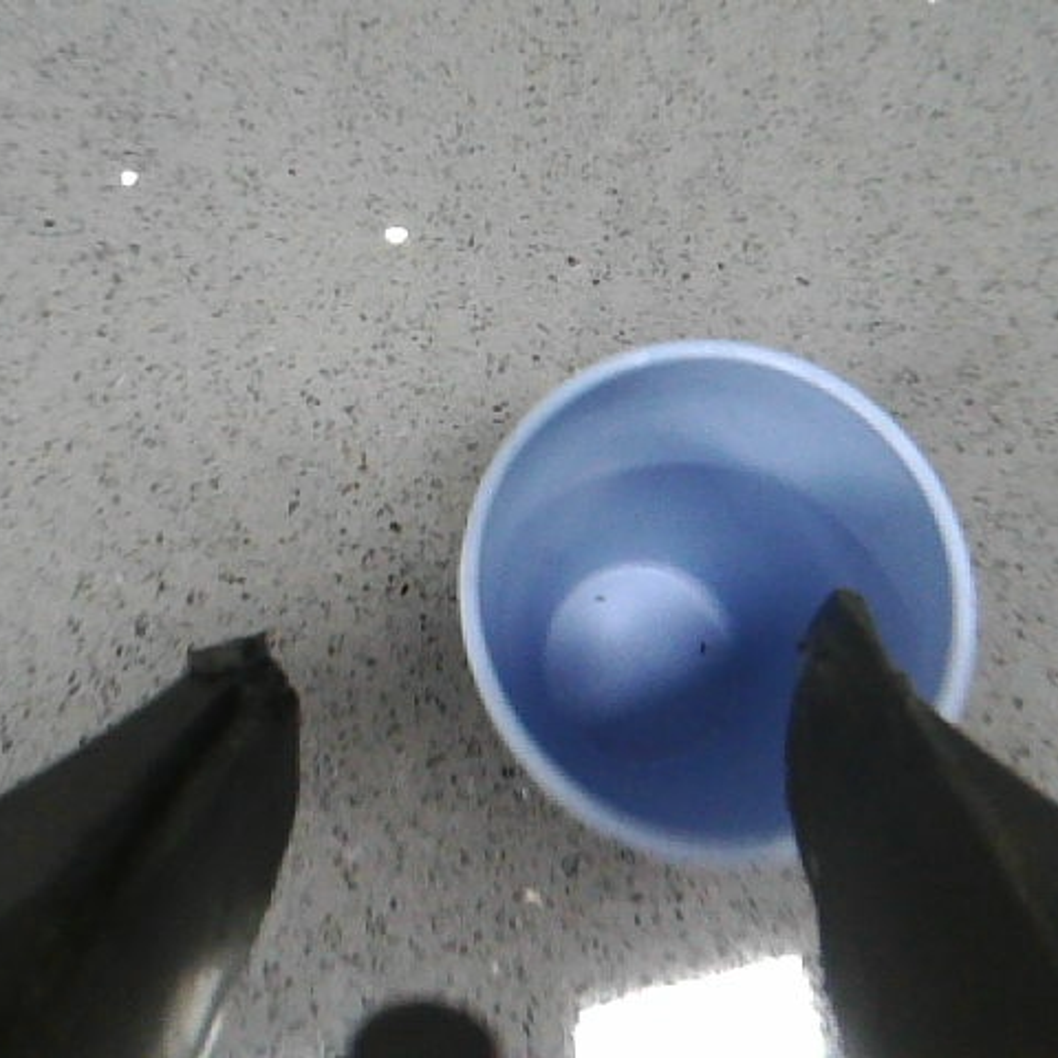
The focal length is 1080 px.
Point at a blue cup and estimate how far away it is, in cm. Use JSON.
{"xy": [668, 516], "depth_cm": 24.6}
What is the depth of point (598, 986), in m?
0.246
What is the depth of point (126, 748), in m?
0.087
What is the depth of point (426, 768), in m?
0.258
